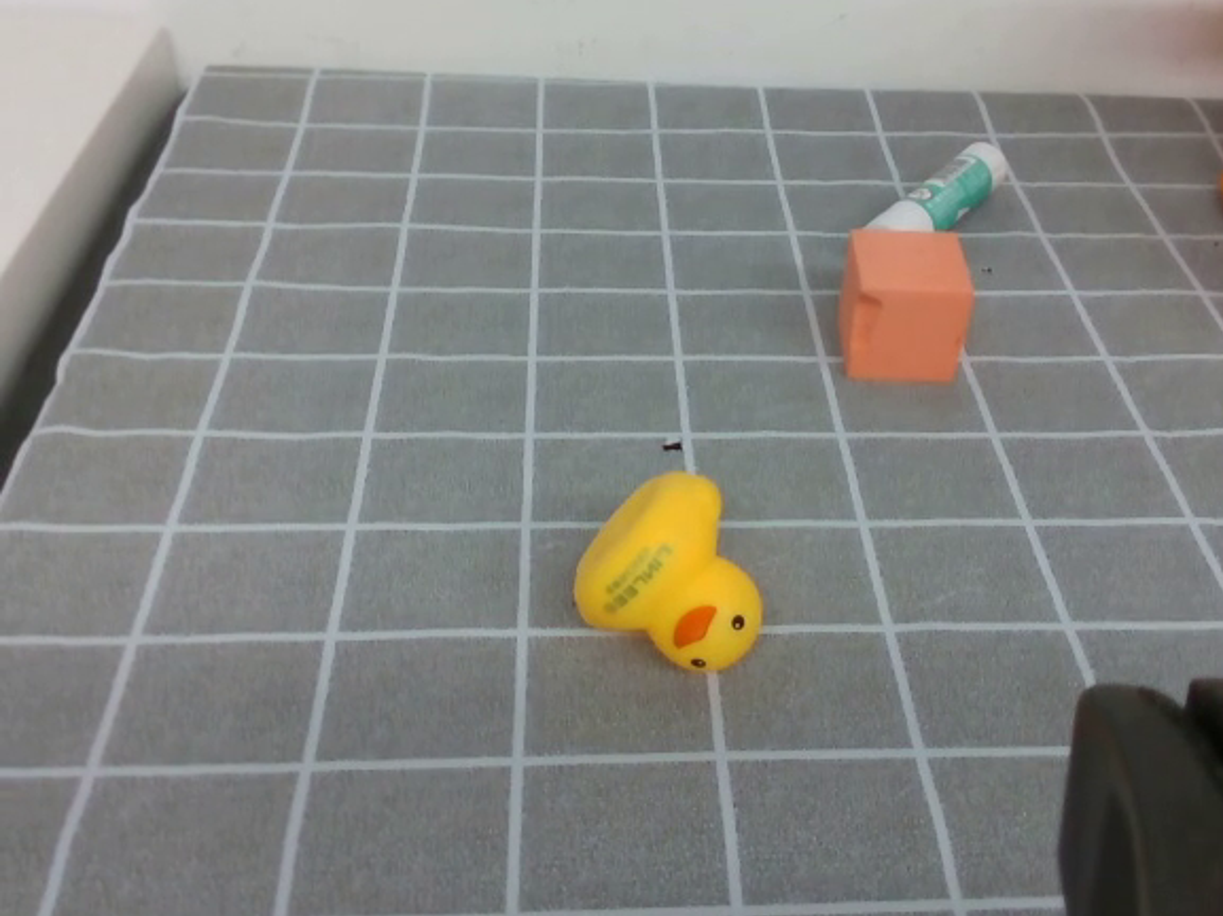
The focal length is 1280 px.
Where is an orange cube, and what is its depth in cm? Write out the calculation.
Position in the image: (906, 300)
Opposite edges: (904, 380), (909, 234)
Span in pixels = √((909 - 904)² + (380 - 234)²) = 146 px
Actual span ≈ 4.9 cm
Depth = focal length · actual span / span in pixels = 1280 · 4.9 / 146 = 43.0 cm
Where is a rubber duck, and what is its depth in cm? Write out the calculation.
Position in the image: (651, 575)
Opposite edges: (602, 529), (759, 602)
Span in pixels = √((759 - 602)² + (602 - 529)²) = 173 px
Actual span ≈ 4.6 cm
Depth = focal length · actual span / span in pixels = 1280 · 4.6 / 173 = 34.0 cm
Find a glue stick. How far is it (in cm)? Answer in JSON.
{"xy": [940, 202], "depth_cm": 48.6}
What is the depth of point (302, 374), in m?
0.42
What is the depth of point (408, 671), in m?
0.33
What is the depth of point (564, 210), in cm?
50.5
